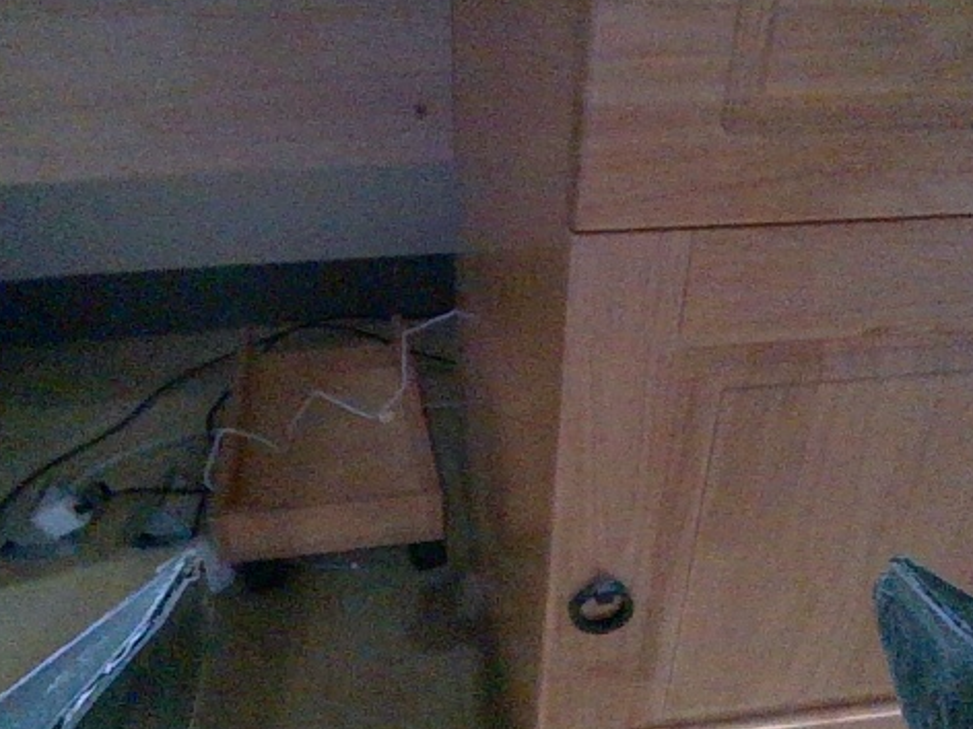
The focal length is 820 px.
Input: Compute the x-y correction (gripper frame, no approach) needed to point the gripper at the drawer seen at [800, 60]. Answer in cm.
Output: 13.4 centimetres to the right; 2.2 centimetres up
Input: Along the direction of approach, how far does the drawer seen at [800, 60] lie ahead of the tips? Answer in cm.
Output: 30.4 centimetres
